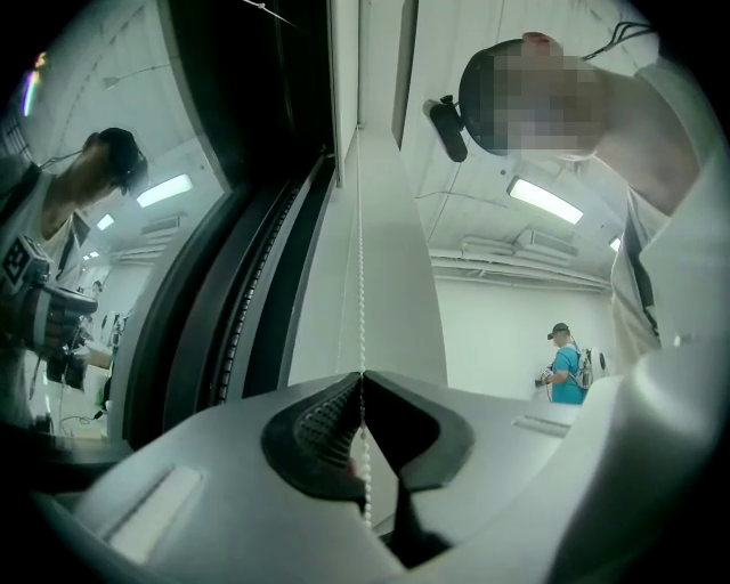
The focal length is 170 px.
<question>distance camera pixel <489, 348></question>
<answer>I'd say 187.6 cm.</answer>
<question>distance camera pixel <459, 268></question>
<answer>I'd say 215.1 cm.</answer>
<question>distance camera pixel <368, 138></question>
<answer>I'd say 71.5 cm.</answer>
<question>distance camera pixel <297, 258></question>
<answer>I'd say 27.3 cm.</answer>
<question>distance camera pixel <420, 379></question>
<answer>I'd say 22.1 cm.</answer>
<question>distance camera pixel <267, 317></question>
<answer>I'd say 22.1 cm.</answer>
